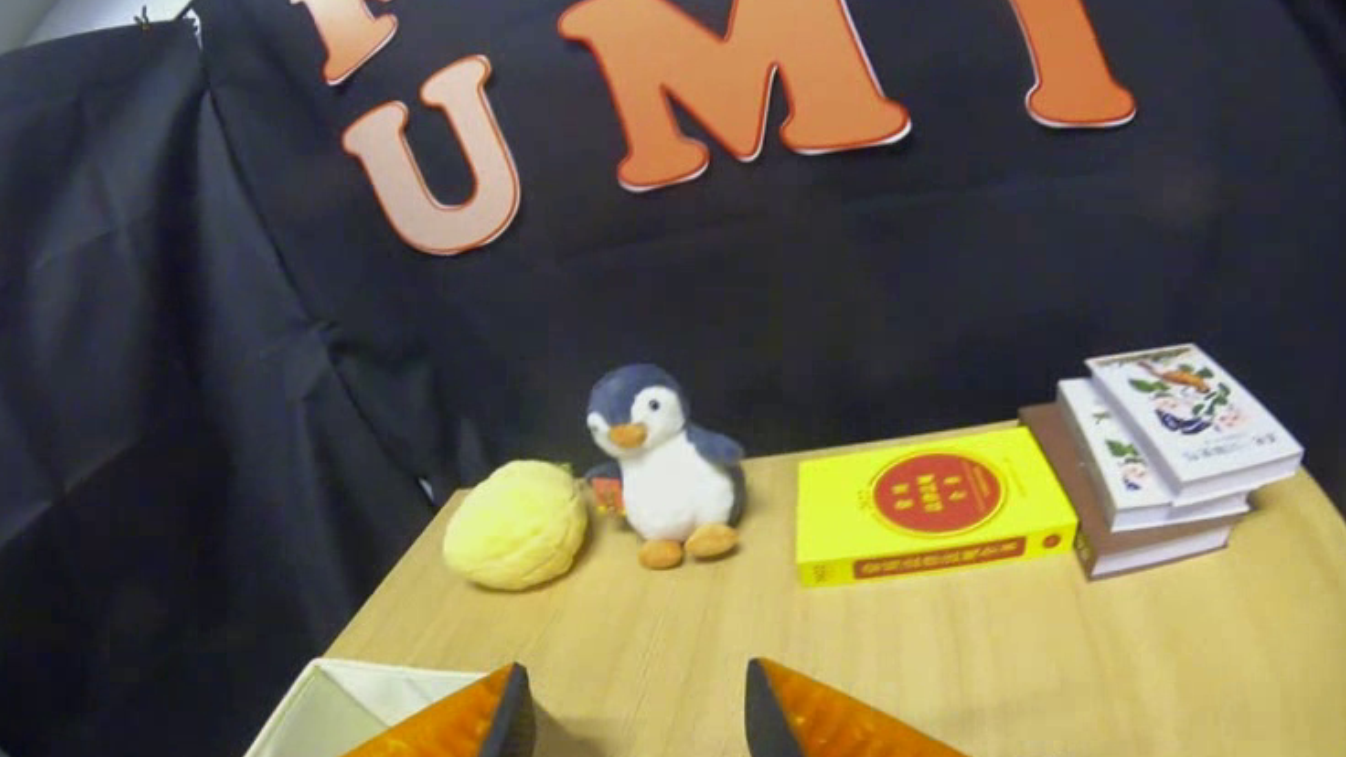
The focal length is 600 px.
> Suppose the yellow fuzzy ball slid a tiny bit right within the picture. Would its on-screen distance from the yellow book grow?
No.
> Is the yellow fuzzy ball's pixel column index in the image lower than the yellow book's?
Yes.
